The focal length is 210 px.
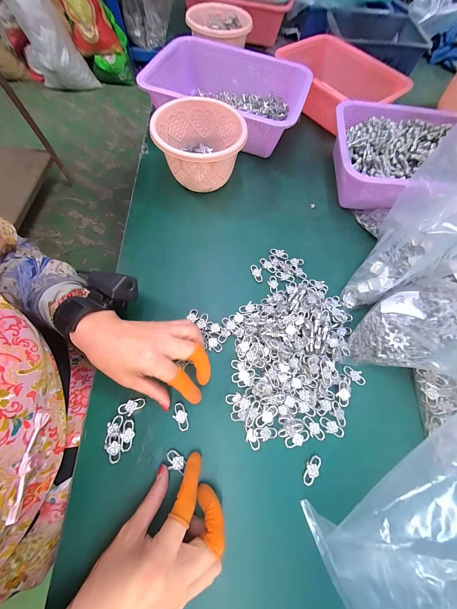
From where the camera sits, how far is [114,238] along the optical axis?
3.875 ft

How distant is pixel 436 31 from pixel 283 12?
47.4 cm

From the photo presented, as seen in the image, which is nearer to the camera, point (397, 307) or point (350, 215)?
point (397, 307)

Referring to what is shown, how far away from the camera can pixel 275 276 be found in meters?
0.333

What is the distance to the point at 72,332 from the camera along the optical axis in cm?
22.3

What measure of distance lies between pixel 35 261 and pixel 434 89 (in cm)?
113.6

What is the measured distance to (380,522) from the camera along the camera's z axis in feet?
0.592

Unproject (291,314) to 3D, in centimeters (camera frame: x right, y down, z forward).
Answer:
(9.0, 1.4, 29.2)

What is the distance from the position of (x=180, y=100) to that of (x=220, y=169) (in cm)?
13.9

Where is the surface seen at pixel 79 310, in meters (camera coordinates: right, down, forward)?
(-0.164, 0.007, 0.227)

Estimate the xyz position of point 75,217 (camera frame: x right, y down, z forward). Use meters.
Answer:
(-0.891, -0.510, 1.205)

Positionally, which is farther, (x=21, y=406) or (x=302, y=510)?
(x=302, y=510)

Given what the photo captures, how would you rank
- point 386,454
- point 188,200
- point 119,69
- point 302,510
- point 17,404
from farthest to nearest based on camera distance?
point 119,69
point 188,200
point 386,454
point 302,510
point 17,404

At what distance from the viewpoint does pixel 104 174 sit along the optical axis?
1.340m

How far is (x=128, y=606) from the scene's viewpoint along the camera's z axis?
156 millimetres

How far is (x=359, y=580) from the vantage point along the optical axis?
0.204m

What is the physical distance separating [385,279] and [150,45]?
2.163 metres

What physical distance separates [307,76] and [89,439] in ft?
2.336

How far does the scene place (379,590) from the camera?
19.8 centimetres

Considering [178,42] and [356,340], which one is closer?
[356,340]

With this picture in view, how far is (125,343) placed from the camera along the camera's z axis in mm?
215

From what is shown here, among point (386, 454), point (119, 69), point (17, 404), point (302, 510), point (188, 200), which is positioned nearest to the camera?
point (17, 404)

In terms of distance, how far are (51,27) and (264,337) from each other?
92.06 inches
